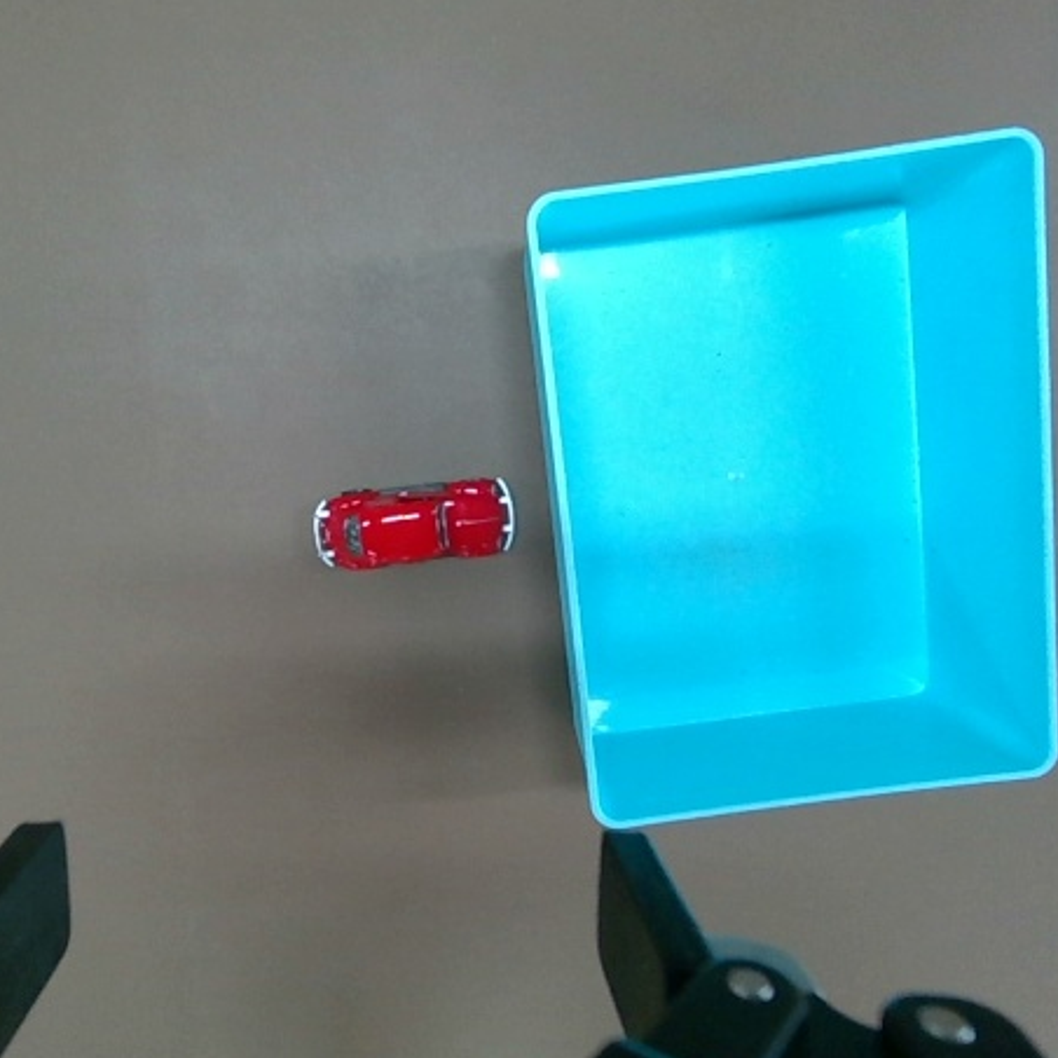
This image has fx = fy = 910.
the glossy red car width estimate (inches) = 1.6
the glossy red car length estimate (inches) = 4.6
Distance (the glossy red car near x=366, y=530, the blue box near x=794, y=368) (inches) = 10.5
